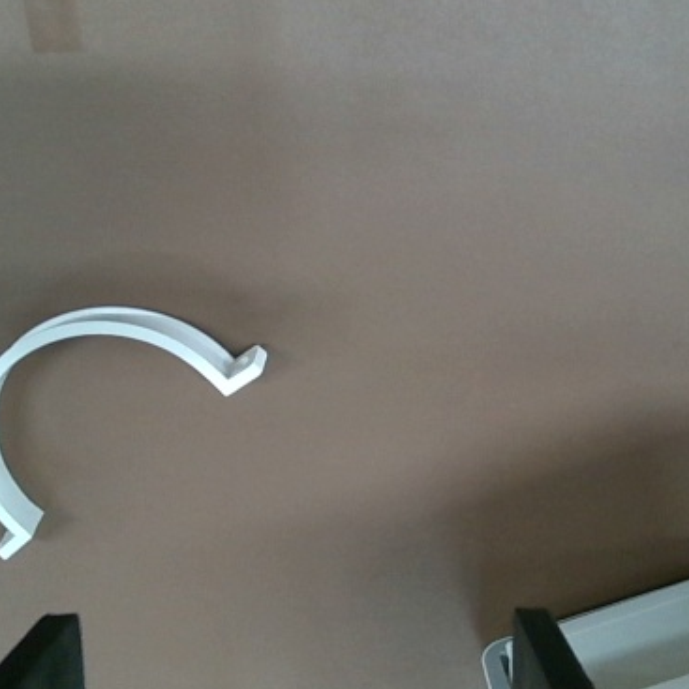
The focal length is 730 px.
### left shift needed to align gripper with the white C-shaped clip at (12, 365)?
yep

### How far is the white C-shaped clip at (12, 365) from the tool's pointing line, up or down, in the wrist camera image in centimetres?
up: 3.5

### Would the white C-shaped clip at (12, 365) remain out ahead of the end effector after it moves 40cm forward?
nope

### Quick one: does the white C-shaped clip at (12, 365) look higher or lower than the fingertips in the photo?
higher

